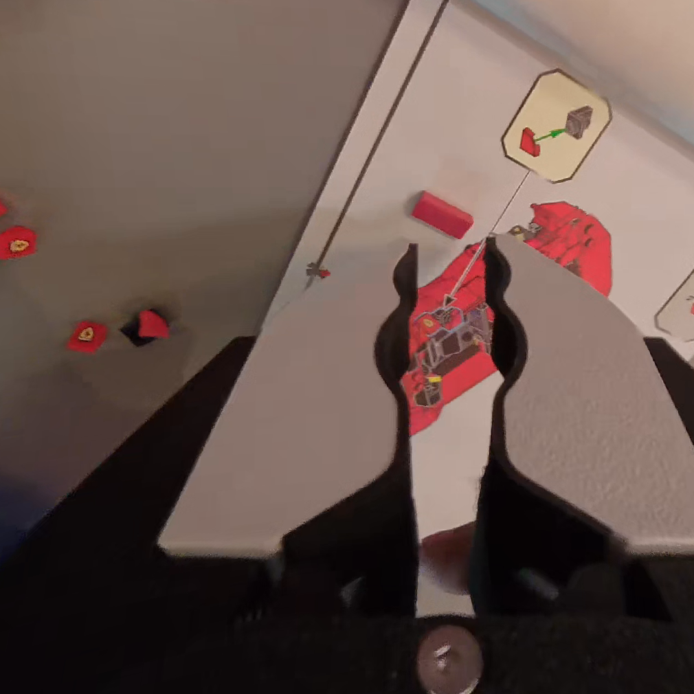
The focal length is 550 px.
[request] how far apart pixel (19, 53) and the booklet located at (620, 65)
[A] 15.1cm
[B] 7.1cm
[reply] [A] 15.1cm
[request] how far apart pixel (16, 530) and pixel (23, 137)
[A] 8.4cm
[B] 4.4cm
[C] 31.4cm
[D] 16.3cm
[reply] [D] 16.3cm
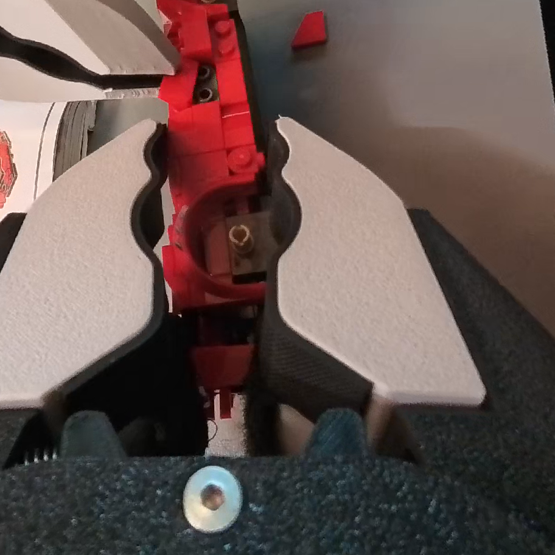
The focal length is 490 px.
[request] how far apart the part-built red lego car located at (199, 30) and pixel (497, 228)
[A] 21.7cm
[B] 11.5cm
[C] 6.1cm
[reply] [B] 11.5cm
[request] how far apart pixel (394, 87) and pixel (44, 266)
[A] 7.4cm
[B] 32.5cm
[C] 15.5cm
[reply] [C] 15.5cm
